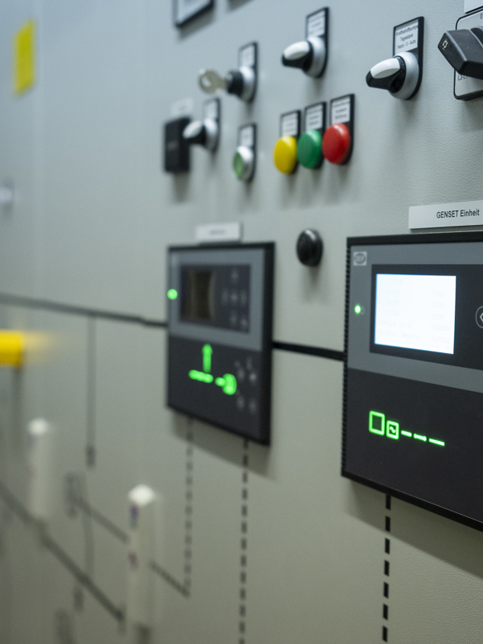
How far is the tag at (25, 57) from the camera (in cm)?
165.4
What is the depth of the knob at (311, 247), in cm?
72.3
